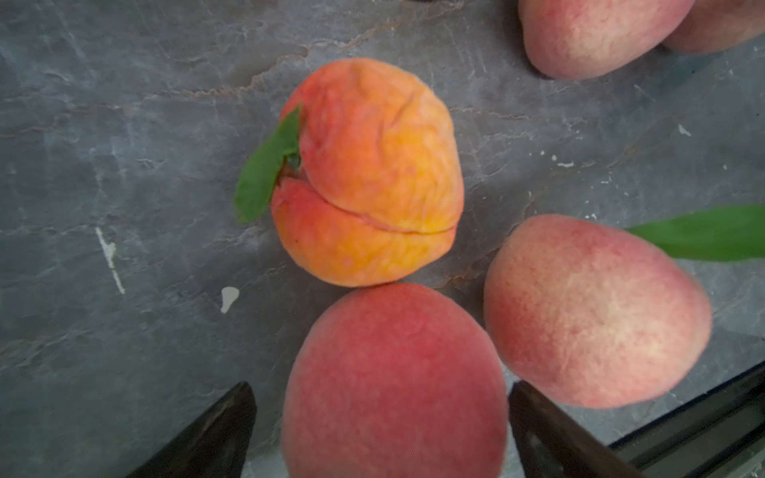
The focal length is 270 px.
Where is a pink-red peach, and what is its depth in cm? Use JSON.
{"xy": [397, 400], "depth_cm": 6.3}
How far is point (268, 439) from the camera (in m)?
0.118
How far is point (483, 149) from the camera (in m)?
0.155
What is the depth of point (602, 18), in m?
0.115
